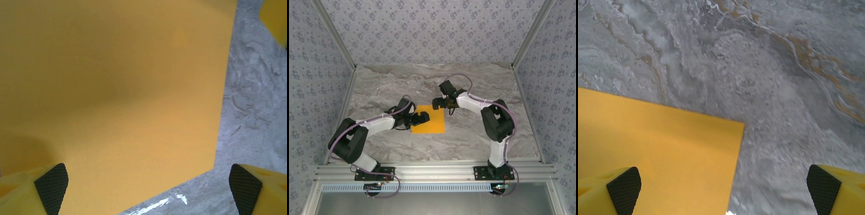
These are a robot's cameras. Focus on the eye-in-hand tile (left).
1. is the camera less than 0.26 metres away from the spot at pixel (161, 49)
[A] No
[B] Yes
B
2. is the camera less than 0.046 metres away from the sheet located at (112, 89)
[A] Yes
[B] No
B
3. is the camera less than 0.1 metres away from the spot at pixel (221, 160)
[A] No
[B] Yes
A
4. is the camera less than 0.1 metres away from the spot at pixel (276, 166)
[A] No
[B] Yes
A
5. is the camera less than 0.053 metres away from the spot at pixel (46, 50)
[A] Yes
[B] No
B
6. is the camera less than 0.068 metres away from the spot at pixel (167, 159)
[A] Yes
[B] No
B
